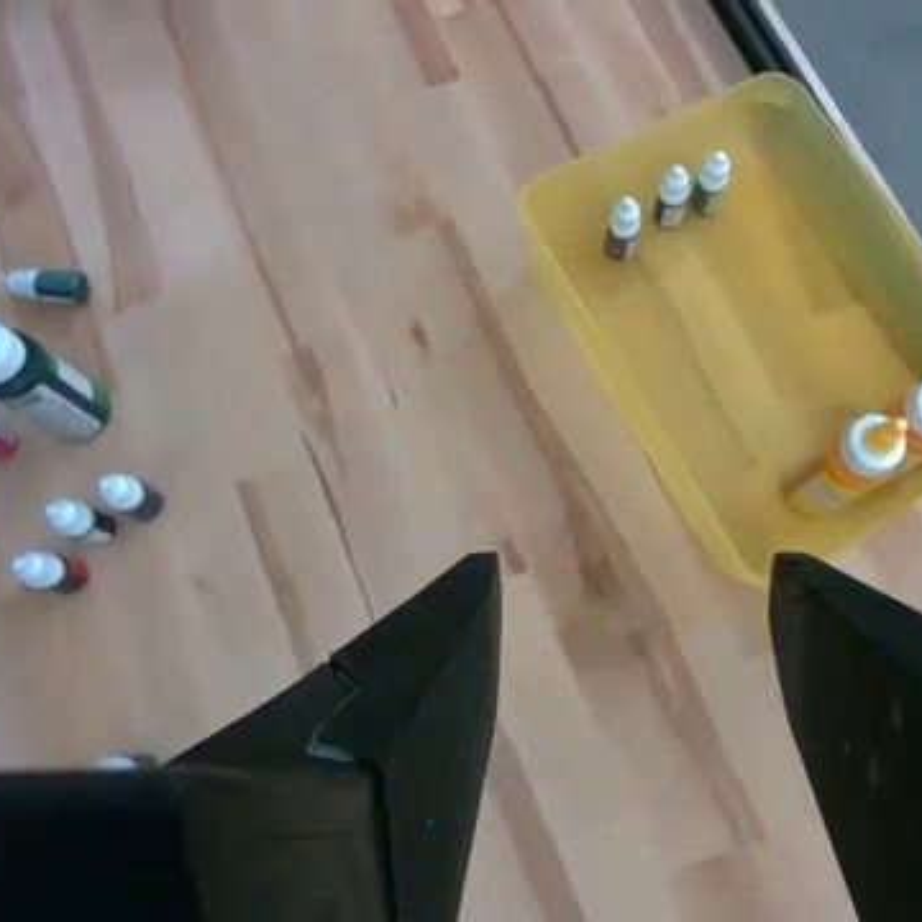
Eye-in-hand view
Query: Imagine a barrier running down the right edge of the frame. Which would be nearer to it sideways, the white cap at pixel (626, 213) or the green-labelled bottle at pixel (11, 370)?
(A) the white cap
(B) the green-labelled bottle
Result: (A) the white cap
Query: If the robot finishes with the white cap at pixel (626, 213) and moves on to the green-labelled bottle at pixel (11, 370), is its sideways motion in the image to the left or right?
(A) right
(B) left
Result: (B) left
